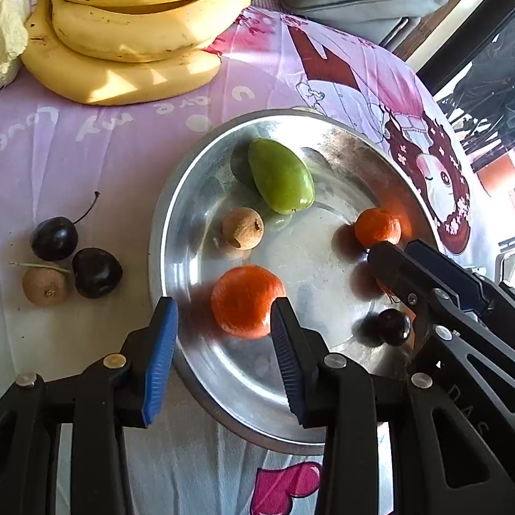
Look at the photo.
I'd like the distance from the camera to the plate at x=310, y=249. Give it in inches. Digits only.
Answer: 8.2
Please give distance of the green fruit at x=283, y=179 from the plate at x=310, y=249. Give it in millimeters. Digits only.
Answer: 57
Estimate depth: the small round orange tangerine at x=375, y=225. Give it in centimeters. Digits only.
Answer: 19.8
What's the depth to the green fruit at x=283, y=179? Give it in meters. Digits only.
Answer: 0.184
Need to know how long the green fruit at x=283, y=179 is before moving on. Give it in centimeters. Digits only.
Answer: 5.2
